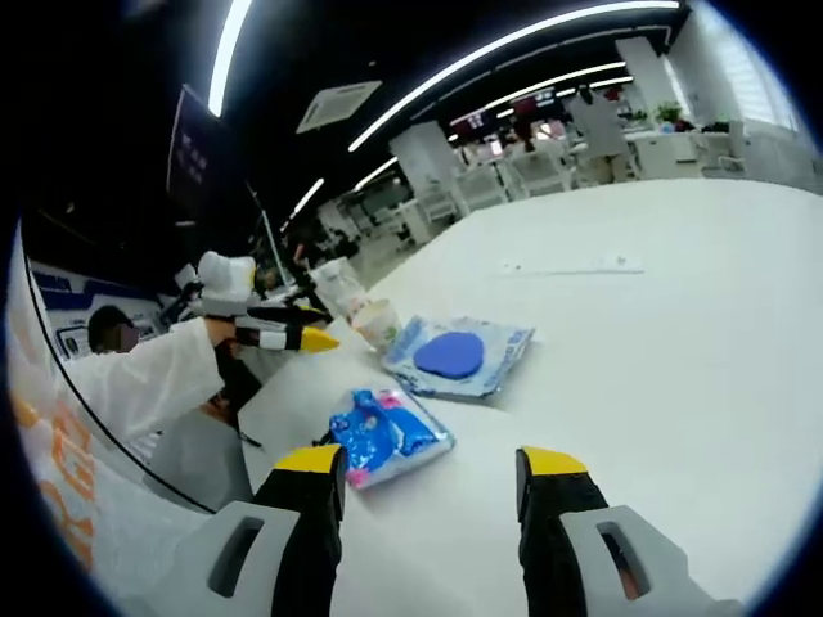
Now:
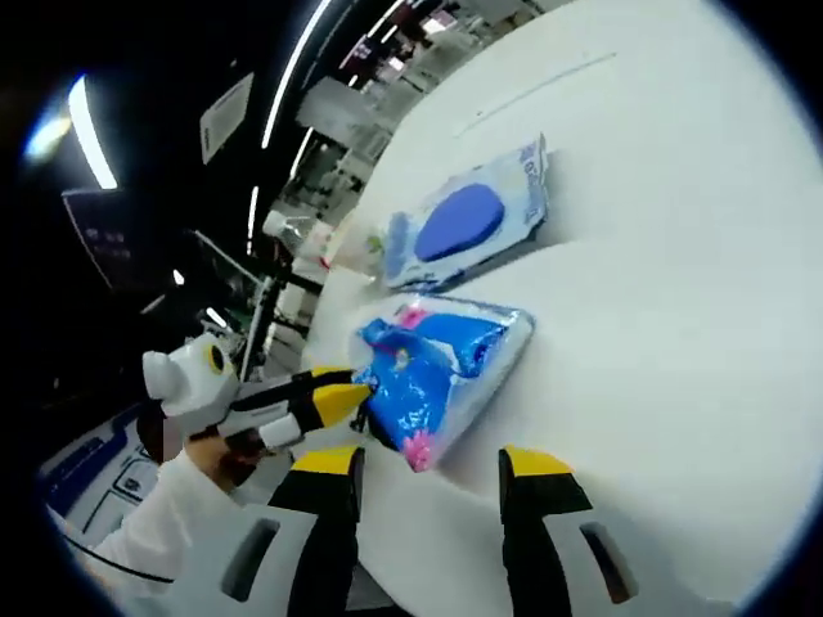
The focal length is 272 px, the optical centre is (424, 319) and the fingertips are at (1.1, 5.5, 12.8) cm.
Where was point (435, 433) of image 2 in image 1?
[371, 473]
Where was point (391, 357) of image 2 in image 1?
[364, 418]
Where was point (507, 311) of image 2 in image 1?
[443, 430]
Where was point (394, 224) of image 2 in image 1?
[411, 325]
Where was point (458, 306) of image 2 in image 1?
[418, 410]
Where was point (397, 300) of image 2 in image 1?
[386, 380]
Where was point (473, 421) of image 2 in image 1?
[394, 477]
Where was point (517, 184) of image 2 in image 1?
[497, 355]
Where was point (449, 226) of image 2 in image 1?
[443, 355]
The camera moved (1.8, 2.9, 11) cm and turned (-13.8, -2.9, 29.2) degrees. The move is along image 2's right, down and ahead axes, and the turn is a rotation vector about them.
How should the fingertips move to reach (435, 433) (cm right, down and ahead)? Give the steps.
Match in image 1: (371, 473)
Lens distortion: too large to triangulate
Estimated depth ~ 13.5 cm
Right of the camera ~ 0.6 cm
Down from the camera ~ 6.0 cm
Offset = (right, down, depth) - fingertips = (0.6, 6.0, 13.5) - (1.1, 5.5, 12.8) = (-0.5, 0.5, 0.7) cm
Is that point where the fingertips would close? maybe
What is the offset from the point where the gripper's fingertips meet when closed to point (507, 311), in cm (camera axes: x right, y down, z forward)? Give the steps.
Match in image 1: (443, 430)
Lens distortion: too large to triangulate
Estimated depth ~ 15.7 cm
Right of the camera = (x - centre x) * depth / focal length = (507 - 424) * 15.7 / 272 = 4.8 cm
Down from the camera = (y - centre y) * depth / focal length = (311 - 319) * 15.7 / 272 = -0.5 cm
Offset = (right, down, depth) - fingertips = (4.8, -0.5, 15.7) - (1.1, 5.5, 12.8) = (3.7, -6.0, 2.9) cm
Is that point where the fingertips would close? no
